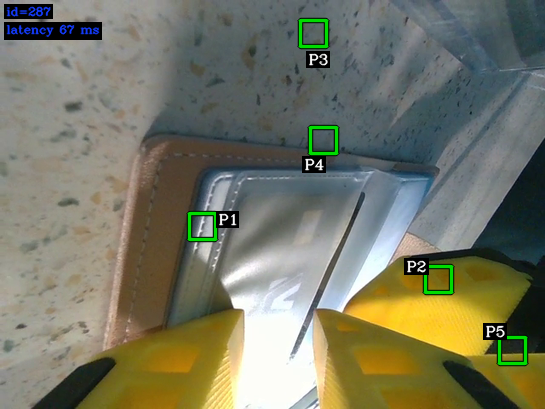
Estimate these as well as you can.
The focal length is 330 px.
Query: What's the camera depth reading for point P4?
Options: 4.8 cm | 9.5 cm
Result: 9.5 cm
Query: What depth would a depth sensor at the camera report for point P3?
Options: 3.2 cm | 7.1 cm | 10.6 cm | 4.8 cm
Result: 7.1 cm
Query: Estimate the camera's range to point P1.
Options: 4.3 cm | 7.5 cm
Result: 7.5 cm
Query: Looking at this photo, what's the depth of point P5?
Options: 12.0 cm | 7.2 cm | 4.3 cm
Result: 12.0 cm
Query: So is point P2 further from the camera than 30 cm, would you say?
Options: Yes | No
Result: No
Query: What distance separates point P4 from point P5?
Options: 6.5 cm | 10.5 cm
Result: 10.5 cm
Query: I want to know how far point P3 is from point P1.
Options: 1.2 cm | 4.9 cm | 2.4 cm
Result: 4.9 cm
